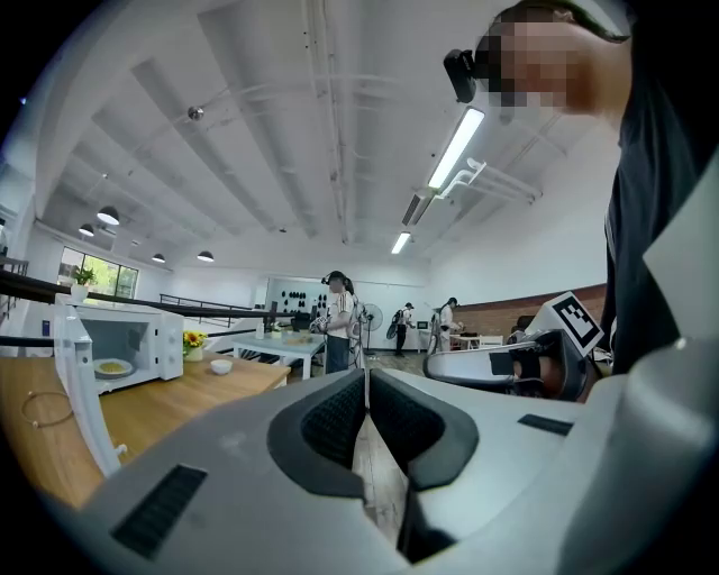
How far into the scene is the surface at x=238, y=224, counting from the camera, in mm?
Close to 4386 millimeters.
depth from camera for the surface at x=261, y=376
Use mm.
It's 664 millimeters away.
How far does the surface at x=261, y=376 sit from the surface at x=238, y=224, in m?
The distance is about 5.543 meters.
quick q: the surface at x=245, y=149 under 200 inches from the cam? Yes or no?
Yes.
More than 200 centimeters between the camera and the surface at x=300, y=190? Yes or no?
Yes.
